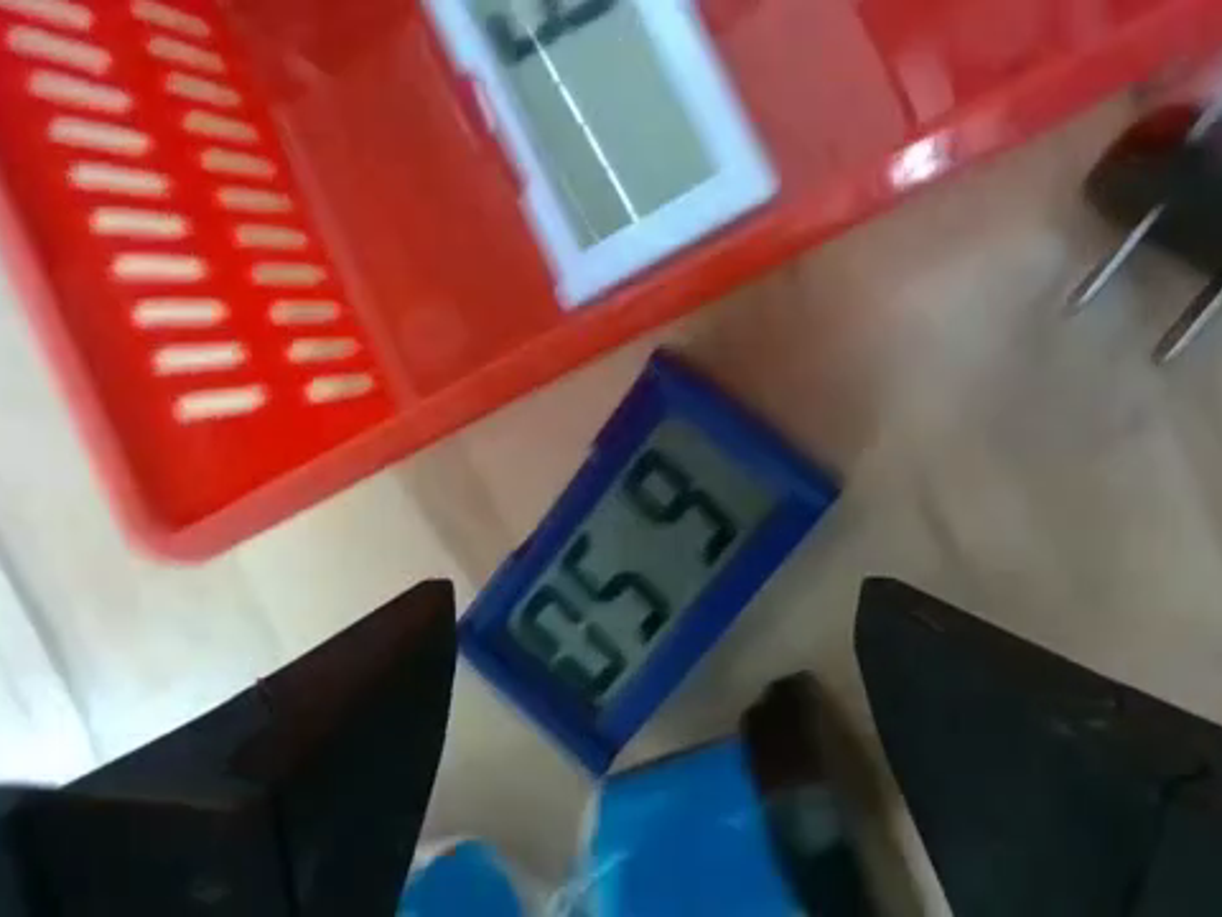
<question>If the robot picked up the small blue digital clock, which horizontal direction would it need to carry it to reach the red tray @ column 240, row 179?</question>
<answer>left</answer>
<question>Is the small blue digital clock over 16mm across? Write 1 for yes and 0 for no.</question>
<answer>1</answer>
<question>Which way in the image, up or down, should the robot move the red tray @ column 240, row 179 to put it at the small blue digital clock?</question>
<answer>down</answer>
